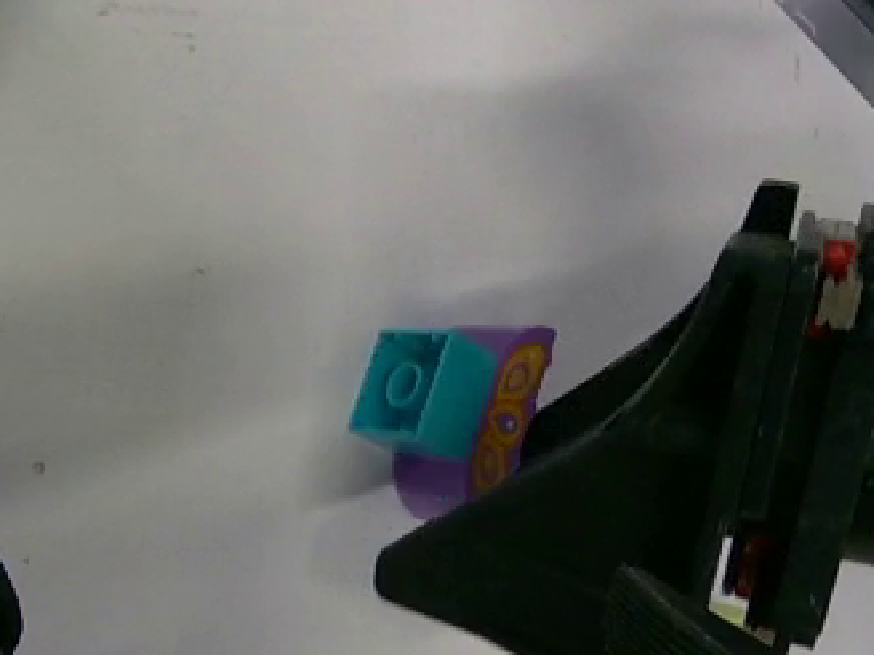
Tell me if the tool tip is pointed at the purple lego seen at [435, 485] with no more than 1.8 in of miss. No.
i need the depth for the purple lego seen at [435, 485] About 11.6 in.
